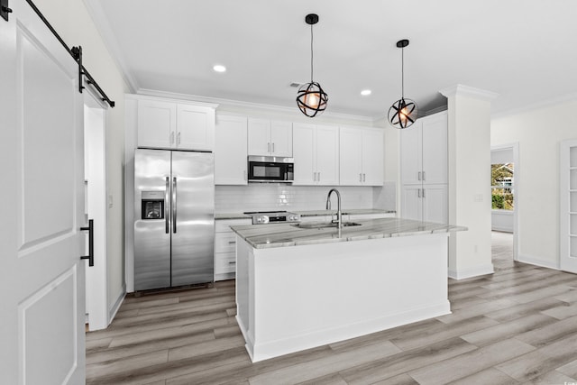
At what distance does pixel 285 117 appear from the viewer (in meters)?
5.03

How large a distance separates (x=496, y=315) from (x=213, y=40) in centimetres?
395

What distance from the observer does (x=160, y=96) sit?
4.19 meters

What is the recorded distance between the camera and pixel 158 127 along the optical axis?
3.68 meters

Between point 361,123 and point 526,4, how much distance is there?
348 centimetres

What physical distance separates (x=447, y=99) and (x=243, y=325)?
13.9 ft

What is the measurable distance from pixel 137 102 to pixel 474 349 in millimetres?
4377

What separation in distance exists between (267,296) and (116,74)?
2914 mm

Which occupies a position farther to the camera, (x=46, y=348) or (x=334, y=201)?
(x=334, y=201)

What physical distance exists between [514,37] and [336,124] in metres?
2.93

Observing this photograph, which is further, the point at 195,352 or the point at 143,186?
the point at 143,186

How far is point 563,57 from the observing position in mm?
3145

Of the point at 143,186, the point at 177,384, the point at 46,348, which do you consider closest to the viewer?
the point at 46,348

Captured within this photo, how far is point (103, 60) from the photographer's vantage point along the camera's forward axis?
2.70 m

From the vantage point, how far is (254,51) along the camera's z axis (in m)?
3.05

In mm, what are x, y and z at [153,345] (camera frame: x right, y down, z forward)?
(-1106, 1257, 2328)

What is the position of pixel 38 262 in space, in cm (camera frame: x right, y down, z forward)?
(-109, 31, 124)

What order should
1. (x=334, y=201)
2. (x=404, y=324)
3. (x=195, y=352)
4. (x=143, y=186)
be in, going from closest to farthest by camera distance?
(x=195, y=352)
(x=404, y=324)
(x=143, y=186)
(x=334, y=201)

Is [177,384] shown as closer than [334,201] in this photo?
Yes

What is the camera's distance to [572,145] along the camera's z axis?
433 centimetres

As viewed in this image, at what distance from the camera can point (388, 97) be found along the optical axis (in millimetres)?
4496

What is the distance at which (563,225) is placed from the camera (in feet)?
14.6

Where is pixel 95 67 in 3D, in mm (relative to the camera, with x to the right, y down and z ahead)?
(-1693, -1097, 2484)
